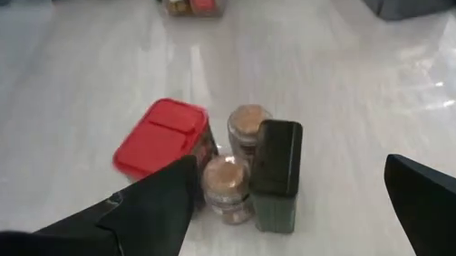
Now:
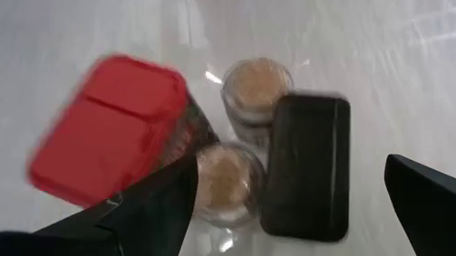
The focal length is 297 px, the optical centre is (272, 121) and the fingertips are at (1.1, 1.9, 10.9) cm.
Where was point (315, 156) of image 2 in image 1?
[280, 154]
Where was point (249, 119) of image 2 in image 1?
[243, 142]
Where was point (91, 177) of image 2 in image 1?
[151, 164]
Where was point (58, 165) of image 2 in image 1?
[132, 157]
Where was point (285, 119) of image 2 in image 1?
[264, 134]
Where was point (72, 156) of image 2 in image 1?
[140, 152]
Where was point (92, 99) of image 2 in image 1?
[151, 122]
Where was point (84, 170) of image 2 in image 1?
[148, 160]
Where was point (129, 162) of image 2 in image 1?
[174, 156]
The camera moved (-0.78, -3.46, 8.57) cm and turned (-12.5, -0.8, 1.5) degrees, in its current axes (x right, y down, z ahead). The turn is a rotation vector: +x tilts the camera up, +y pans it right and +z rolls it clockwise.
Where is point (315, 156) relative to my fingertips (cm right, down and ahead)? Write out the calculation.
Same point in image 1: (280, 154)
Lens distortion: small
Without the rotation = (280, 154) rotated by (12.5, 0.8, -1.5) degrees = (284, 89)
Shift in y = 89 − 156 = -67 px
Pixels from centre = 89 − 121 = -32 px
Depth = (focal length × move down − pixels from centre × move ahead) ÷ shift = (297 × (-3.46) − (-32) × 8.57) ÷ (-67) = (-1027.62 − (-274.24)) ÷ (-67) = -753.38 ÷ (-67) = 11.2 cm
Right of the camera = (x − centre x) × depth ÷ focal length = (315 − 272) × 11.2 ÷ 297 = 1.6 cm
Down from the camera = (y − centre y) × depth ÷ focal length = (156 − 121) × 11.2 ÷ 297 = 1.3 cm
From the fingertips = (right, down, depth) − fingertips = (1.6, 1.3, 11.2) − (1.1, 1.9, 10.9) = (0.5, -0.6, 0.3) cm
Is that point where the fingertips would close? maybe
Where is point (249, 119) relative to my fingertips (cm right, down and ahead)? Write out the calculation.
Same point in image 1: (243, 142)
Lens distortion: small
Without the rotation = (243, 142) rotated by (12.5, 0.8, -1.5) degrees = (247, 78)
Shift in y = 78 − 119 = -41 px
Pixels from centre = 78 − 121 = -43 px
Depth = (focal length × move down − pixels from centre × move ahead) ÷ shift = (297 × (-3.46) − (-43) × 8.57) ÷ (-41) = (-1027.62 − (-368.51)) ÷ (-41) = -659.11 ÷ (-41) = 16.1 cm
Right of the camera = (x − centre x) × depth ÷ focal length = (249 − 272) × 16.1 ÷ 297 = -1.2 cm
Down from the camera = (y − centre y) × depth ÷ focal length = (119 − 121) × 16.1 ÷ 297 = -0.1 cm
From the fingertips = (right, down, depth) − fingertips = (-1.2, -0.1, 16.1) − (1.1, 1.9, 10.9) = (-2.3, -2.0, 5.2) cm
Is that point where the fingertips would close? no
